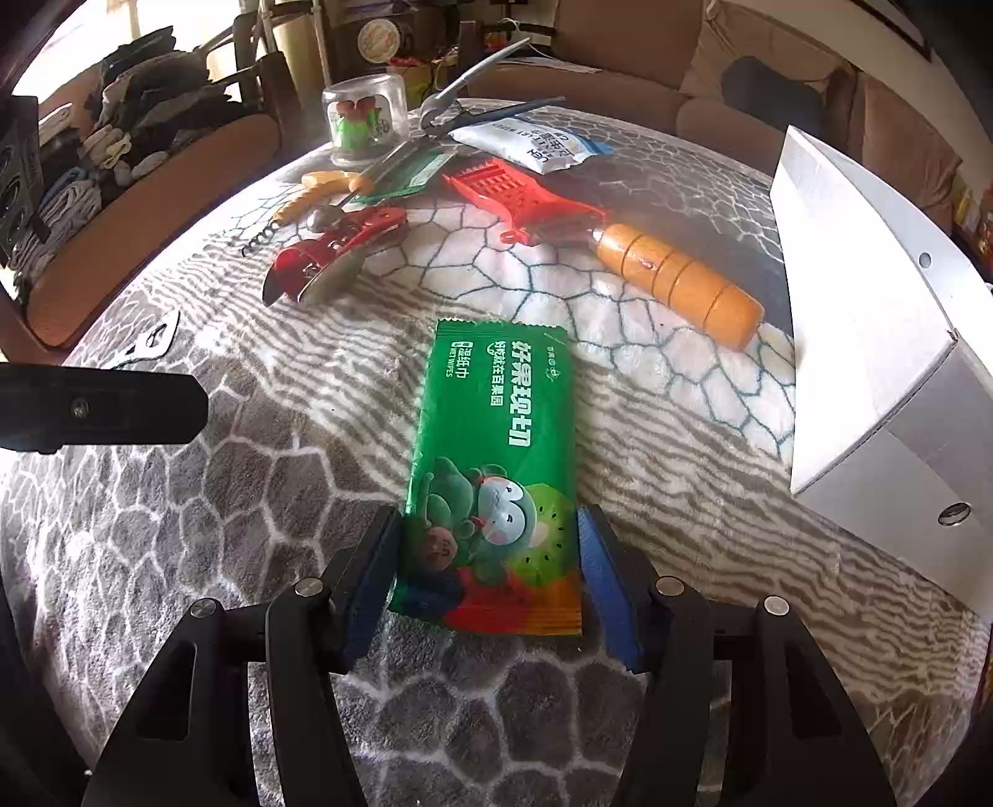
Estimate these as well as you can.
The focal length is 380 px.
Width of the green wipes packet located at (491, 544) please.
Answer: 0.054 m
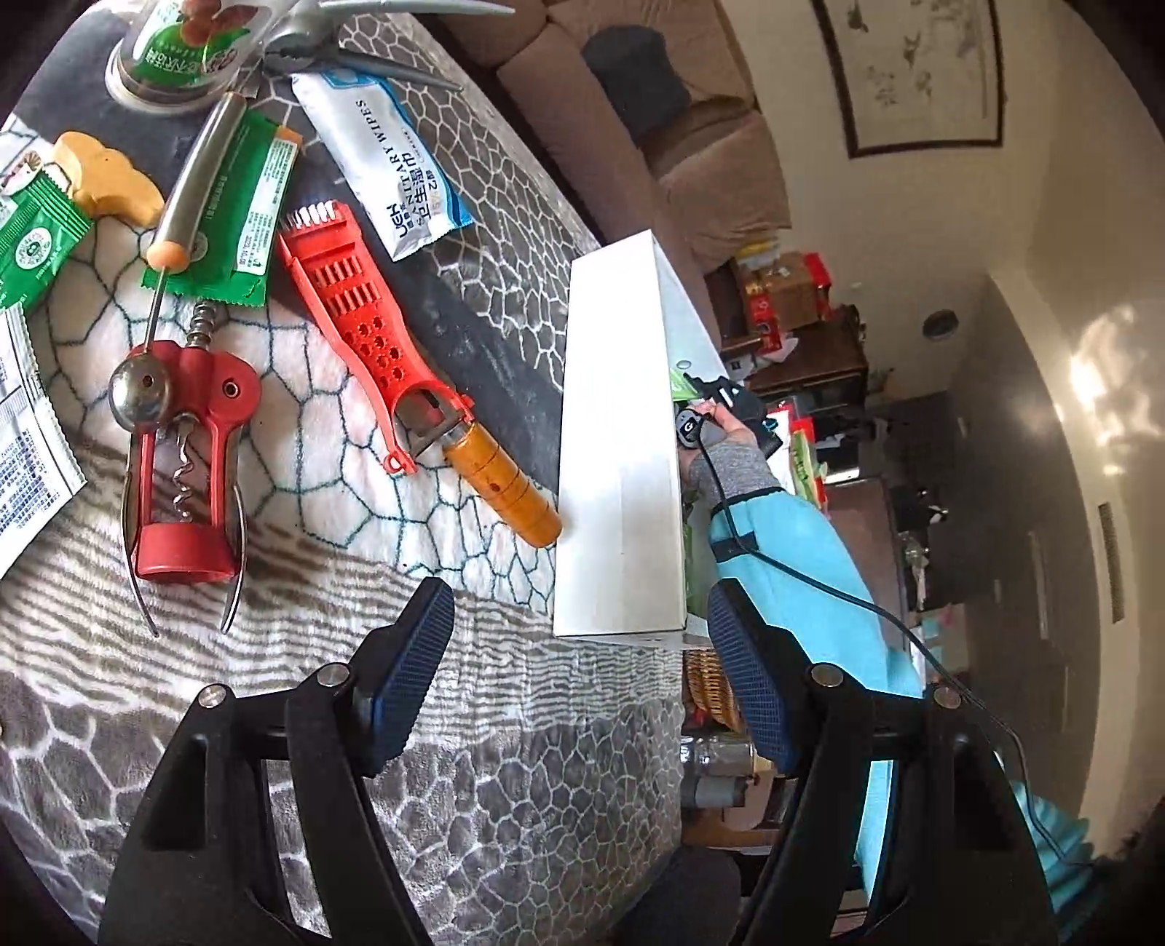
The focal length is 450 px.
Width of the orange handle located at (475, 455) please.
Answer: 0.027 m
